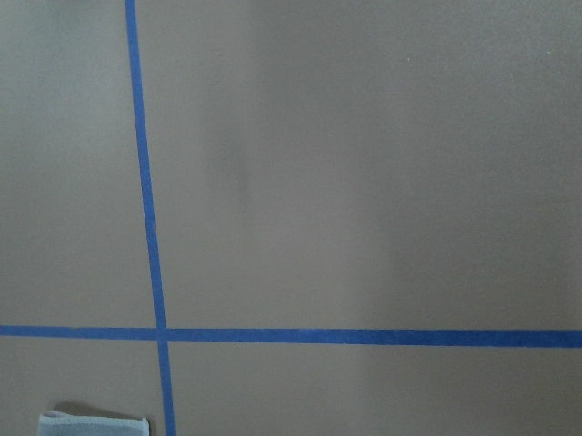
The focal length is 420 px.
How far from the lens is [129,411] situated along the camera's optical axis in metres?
0.348

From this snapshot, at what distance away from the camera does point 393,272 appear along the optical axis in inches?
10.46

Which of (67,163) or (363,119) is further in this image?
(67,163)

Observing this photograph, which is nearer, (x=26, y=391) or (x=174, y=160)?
(x=174, y=160)

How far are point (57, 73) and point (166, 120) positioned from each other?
132 millimetres

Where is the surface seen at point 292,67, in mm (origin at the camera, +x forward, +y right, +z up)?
(289, 1, 103)

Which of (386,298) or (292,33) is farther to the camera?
(292,33)

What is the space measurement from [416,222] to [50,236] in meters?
0.322

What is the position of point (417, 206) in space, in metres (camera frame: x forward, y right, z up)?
(0.259, 0.078, 0.006)

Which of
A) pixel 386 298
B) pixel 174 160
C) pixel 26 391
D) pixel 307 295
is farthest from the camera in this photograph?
pixel 26 391

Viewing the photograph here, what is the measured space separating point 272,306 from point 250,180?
0.092m

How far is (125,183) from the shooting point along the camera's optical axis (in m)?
0.348

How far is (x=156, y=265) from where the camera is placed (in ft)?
1.102

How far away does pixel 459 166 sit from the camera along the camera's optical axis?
9.82 inches

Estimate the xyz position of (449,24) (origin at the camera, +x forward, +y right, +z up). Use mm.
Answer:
(250, 94, 114)

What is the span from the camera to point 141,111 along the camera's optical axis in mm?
340

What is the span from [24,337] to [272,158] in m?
0.305

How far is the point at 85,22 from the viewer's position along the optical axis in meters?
0.362

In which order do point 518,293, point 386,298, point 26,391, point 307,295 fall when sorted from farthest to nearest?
point 26,391
point 307,295
point 386,298
point 518,293

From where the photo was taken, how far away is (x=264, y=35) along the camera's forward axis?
0.297 m

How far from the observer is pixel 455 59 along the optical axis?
0.817ft

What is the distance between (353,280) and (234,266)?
0.089 meters

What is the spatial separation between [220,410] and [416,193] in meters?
0.214
